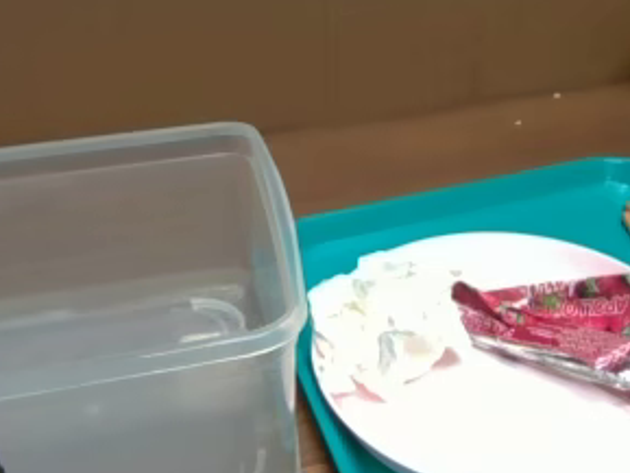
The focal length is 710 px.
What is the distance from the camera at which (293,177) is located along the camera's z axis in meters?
0.55

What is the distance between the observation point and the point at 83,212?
1.215ft

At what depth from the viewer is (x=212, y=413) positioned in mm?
243

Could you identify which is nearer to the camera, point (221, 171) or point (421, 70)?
point (221, 171)

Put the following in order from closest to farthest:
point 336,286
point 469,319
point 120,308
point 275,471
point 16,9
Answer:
point 275,471, point 469,319, point 336,286, point 120,308, point 16,9

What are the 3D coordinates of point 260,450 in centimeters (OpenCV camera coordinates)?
(-1.9, 7.7, 26.0)

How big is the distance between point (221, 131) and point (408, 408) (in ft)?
0.54

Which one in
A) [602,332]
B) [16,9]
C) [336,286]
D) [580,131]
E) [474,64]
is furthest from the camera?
[474,64]

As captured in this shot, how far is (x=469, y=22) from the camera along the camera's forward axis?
2.009ft

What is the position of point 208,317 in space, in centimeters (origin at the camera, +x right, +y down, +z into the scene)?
(-5.8, 4.4, 38.9)

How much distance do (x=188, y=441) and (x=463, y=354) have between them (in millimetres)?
155

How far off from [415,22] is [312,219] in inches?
9.55

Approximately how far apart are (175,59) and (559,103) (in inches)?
13.64

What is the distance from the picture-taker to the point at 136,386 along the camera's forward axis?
8.87 inches

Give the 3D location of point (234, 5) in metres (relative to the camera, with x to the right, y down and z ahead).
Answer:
(-0.063, -0.183, 0.558)

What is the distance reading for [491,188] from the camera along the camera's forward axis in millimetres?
478

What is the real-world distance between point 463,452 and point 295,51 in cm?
38.7

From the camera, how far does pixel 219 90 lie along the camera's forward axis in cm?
59.0

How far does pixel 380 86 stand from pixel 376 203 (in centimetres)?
19.5

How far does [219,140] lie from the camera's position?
0.36m

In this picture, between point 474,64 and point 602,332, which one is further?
point 474,64

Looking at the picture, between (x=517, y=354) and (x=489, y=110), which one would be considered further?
(x=489, y=110)

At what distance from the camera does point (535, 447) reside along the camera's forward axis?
29.8cm
